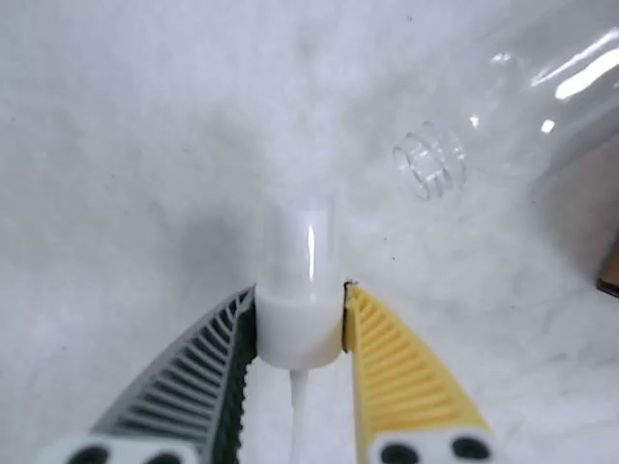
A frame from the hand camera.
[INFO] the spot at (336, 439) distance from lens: 15.3 cm
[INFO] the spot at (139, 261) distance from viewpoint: 14.5 cm
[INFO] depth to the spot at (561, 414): 16.0 cm
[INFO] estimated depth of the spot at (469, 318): 15.5 cm
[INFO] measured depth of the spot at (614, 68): 15.3 cm
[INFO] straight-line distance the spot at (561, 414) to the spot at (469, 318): 5.1 cm
